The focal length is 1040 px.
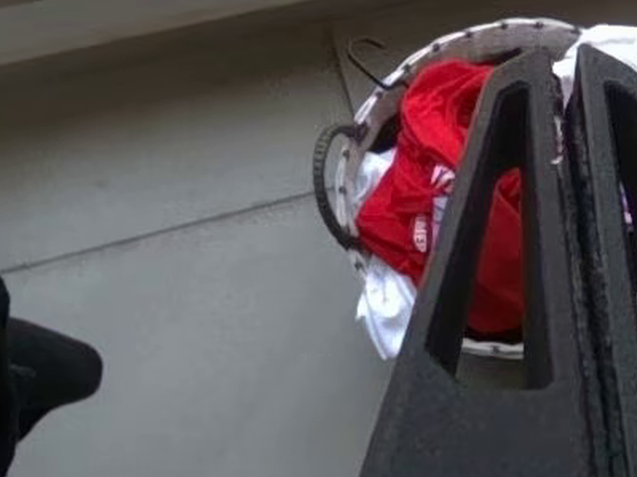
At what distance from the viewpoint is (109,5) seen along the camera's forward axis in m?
1.310

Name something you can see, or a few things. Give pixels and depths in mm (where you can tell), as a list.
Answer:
- white shirt (636, 63)
- laundry basket (468, 39): 1138 mm
- red garment (444, 176)

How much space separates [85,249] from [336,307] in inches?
13.14

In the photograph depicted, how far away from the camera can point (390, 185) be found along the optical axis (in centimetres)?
104.9

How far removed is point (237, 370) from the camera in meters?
1.395

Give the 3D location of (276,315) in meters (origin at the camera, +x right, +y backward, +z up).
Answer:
(-0.051, -1.409, -0.096)

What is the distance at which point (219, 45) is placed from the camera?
1.458m

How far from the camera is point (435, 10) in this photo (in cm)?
146.7

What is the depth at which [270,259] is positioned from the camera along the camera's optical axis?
1.422 metres

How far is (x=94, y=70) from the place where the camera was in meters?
1.445

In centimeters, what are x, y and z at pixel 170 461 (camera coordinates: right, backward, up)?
(-17.9, -137.2, -27.3)

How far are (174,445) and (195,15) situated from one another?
21.52 inches

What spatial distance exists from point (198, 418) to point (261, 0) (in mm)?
542

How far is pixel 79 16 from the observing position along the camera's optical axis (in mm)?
1314

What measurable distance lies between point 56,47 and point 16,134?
15.0 cm
